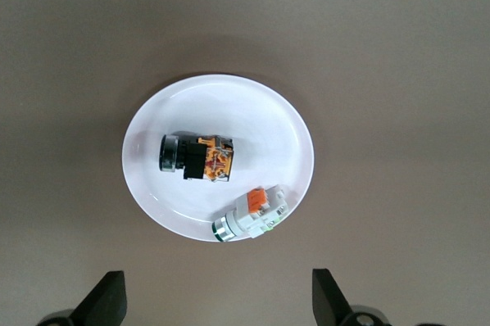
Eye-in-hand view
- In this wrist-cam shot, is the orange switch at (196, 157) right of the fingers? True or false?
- false
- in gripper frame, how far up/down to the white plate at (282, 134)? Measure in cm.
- You'd move 6.7 centimetres up.
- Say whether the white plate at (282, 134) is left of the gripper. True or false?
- false
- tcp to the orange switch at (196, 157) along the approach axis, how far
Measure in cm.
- Approx. 13.2 centimetres.
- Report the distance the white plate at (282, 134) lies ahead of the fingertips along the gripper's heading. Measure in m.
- 0.156 metres in the pointing direction.
